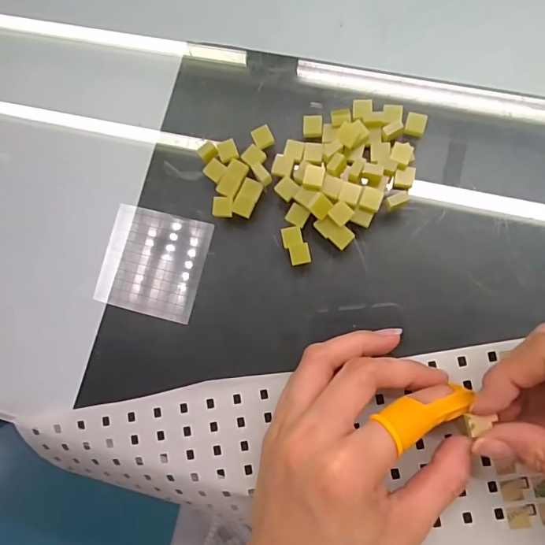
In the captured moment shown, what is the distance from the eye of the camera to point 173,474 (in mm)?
239

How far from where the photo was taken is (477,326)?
0.233m

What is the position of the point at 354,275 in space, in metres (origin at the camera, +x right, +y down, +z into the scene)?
(0.044, 0.001, 0.241)

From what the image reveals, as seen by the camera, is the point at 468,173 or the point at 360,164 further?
the point at 468,173

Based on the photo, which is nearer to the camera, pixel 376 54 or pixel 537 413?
pixel 537 413

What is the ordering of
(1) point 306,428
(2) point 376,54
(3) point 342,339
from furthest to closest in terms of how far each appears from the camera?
(2) point 376,54 > (3) point 342,339 > (1) point 306,428

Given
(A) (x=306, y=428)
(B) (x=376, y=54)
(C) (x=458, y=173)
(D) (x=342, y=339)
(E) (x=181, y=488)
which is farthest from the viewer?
(B) (x=376, y=54)

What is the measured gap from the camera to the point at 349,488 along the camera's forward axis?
17.3 cm

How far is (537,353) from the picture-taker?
0.583ft

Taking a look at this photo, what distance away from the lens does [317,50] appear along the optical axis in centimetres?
130.3

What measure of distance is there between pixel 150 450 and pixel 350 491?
11.6 cm

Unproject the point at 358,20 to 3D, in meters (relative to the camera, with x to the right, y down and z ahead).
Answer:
(0.227, -0.662, 1.182)

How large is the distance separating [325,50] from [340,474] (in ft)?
4.330

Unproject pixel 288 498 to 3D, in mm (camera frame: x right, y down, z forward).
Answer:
(7, 93, 186)

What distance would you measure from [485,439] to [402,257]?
0.317 feet

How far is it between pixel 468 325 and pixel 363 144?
110 mm

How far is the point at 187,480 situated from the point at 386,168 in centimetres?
19.5

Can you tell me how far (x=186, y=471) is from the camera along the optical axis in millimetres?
236

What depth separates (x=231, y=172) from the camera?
25.0 cm

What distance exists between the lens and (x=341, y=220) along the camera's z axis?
0.237 m

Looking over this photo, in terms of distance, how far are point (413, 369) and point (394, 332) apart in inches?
0.83

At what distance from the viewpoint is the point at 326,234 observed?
0.240 meters
